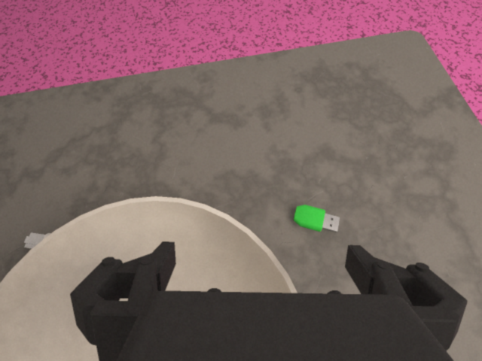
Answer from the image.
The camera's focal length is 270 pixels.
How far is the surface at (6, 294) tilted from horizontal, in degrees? 79°
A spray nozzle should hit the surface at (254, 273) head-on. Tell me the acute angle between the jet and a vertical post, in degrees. 50°
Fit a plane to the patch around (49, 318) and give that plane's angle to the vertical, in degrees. 50°
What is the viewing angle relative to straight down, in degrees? 24°
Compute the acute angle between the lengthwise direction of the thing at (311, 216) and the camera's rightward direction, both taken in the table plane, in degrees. 17°
